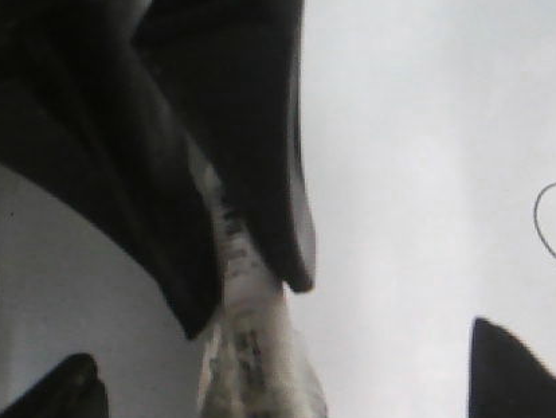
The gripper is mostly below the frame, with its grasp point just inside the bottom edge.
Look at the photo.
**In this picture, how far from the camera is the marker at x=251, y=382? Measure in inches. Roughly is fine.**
5

